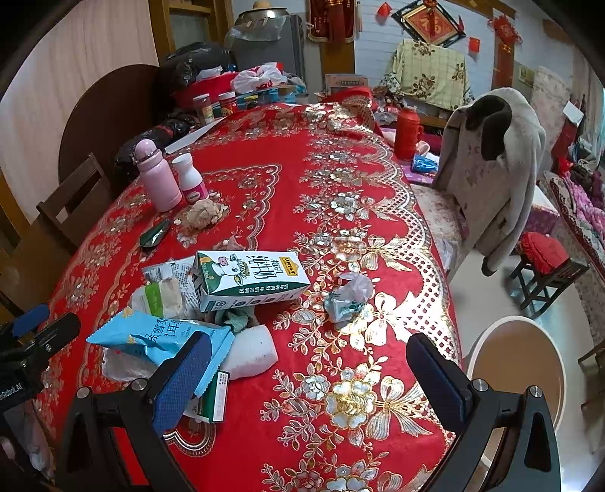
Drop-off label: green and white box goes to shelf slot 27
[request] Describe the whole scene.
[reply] A table covered with a shiny red floral cloth fills the middle of a home interior, with a green and white box, a blue packet, wrappers and bottles scattered on it. Black gripper jaws with blue pads reach in from the bottom on both sides. Around the table are chairs, a bin, a small stool with a red cushion and red hanging decorations on the far wall.
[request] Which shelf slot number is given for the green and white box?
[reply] Slot 27
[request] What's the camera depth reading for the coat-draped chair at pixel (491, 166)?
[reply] Roughly 49.6cm from the viewpoint.
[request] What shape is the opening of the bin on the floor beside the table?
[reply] Round
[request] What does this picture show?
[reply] Two grippers reach toward a cluttered table with a red floral tablecloth in a lived-in room.
